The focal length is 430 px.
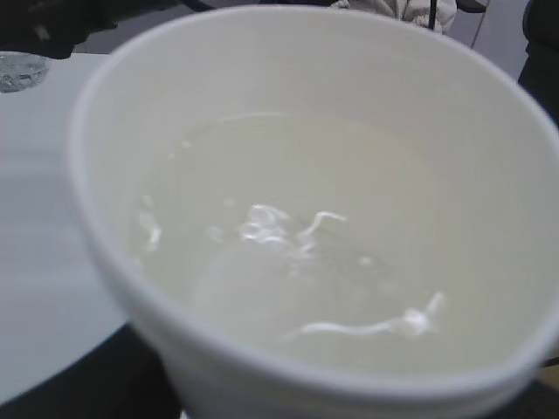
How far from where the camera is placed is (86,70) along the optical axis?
1.826 ft

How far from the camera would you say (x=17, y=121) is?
1.462 feet

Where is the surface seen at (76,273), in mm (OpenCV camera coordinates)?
(-140, 54, 299)

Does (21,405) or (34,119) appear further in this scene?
(34,119)

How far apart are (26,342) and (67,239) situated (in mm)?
88

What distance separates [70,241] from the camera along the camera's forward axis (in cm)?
32.2

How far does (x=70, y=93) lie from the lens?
1.650 ft

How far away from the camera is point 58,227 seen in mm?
332

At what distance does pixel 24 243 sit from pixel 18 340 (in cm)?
8.4

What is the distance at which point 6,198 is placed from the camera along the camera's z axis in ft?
1.151

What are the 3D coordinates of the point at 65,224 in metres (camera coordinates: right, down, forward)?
(-0.166, 0.023, 0.335)

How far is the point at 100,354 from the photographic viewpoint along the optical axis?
81mm

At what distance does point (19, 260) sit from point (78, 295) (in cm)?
5.6

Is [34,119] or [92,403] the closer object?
[92,403]

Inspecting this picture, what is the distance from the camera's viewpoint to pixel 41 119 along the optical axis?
455mm

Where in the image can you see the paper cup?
(331, 113)

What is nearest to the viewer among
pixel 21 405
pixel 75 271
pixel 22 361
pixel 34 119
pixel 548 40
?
pixel 21 405
